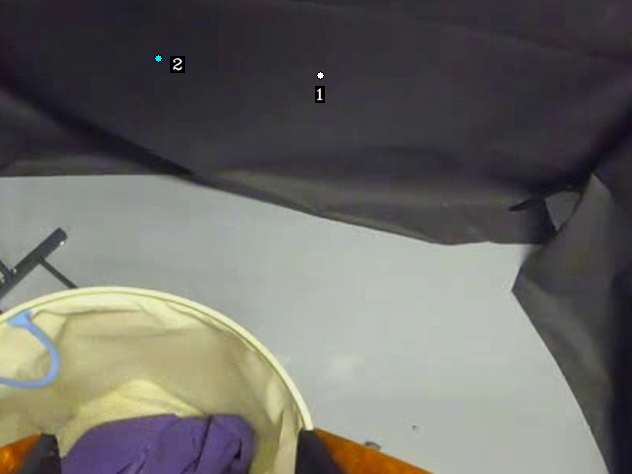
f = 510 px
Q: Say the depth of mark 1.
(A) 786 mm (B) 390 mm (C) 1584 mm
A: A
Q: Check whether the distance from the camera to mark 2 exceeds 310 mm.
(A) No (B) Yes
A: B
